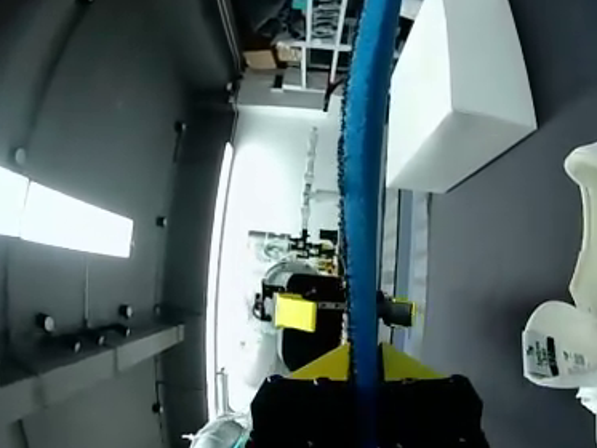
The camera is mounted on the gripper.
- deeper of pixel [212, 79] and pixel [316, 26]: pixel [212, 79]
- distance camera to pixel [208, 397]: 4.7 meters
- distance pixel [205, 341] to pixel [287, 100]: 3.9 meters
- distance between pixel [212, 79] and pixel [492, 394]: 5.2 meters
